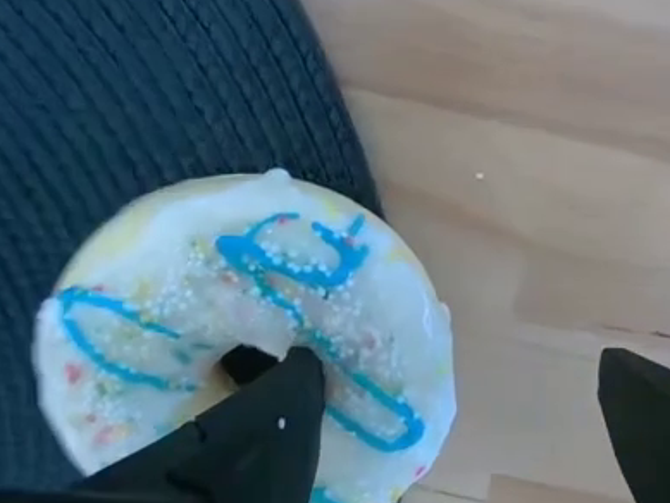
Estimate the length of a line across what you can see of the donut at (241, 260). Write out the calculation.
True span ≈ 7.5 cm
Opposite edges: (60, 277), (452, 418)
Apparent span = √((452 - 60)² + (418 - 277)²) = 417 px
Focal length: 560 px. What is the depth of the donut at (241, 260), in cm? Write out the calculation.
Distance from the camera = focal length × true span / apparent span = 560 × 7.5 / 417 = 10.1 cm
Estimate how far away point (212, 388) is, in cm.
10.5
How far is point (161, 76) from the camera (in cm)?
11.0
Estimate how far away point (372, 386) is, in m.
0.101
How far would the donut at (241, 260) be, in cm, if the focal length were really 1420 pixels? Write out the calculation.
Distance from the camera = focal length × true span / apparent span = 1420 × 7.5 / 417 = 25.5 cm
